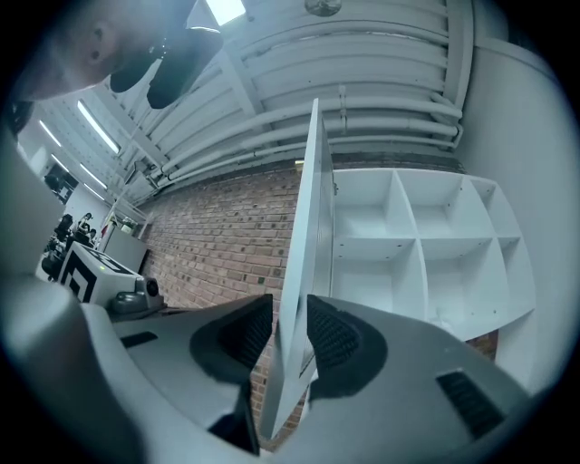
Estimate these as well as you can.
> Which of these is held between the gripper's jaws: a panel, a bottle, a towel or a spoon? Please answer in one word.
Panel
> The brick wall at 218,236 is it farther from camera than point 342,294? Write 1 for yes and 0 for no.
1
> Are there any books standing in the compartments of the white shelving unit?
No, there are no books.
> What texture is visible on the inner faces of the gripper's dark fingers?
The dark fingers have a ribbed texture.
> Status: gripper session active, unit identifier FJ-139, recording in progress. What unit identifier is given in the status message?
The unit identifier given is FJ-139.
